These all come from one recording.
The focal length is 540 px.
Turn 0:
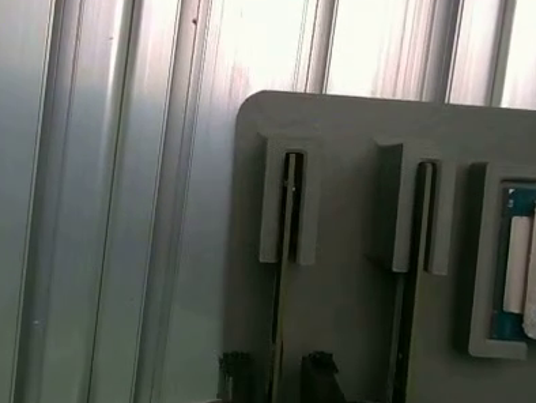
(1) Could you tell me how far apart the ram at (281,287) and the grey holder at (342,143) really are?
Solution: about 4.9 cm
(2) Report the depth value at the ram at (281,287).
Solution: about 15.1 cm
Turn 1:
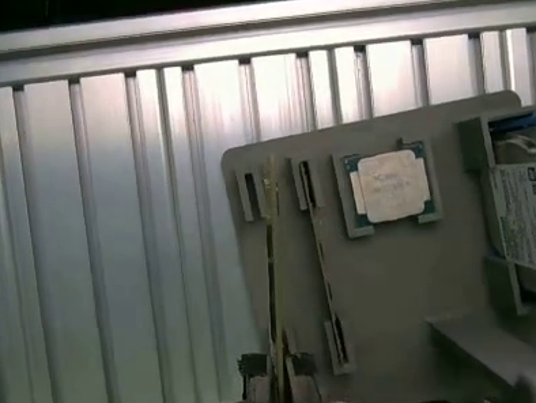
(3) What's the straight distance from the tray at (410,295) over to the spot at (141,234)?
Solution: about 19.2 cm
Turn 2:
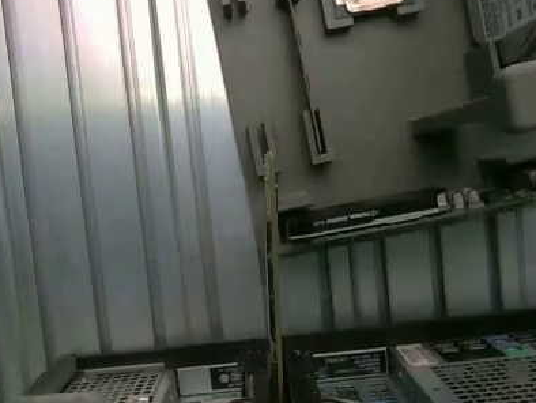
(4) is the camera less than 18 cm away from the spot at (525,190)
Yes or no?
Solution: no
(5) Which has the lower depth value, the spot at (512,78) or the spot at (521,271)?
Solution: the spot at (512,78)
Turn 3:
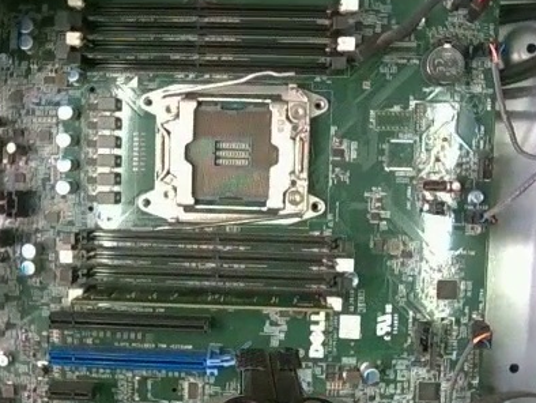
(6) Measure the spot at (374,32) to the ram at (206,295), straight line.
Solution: about 17.2 cm
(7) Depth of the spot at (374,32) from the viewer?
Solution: about 29.6 cm
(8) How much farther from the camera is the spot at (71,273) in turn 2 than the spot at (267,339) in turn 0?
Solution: 20.0 cm
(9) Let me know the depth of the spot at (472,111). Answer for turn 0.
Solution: about 16.9 cm
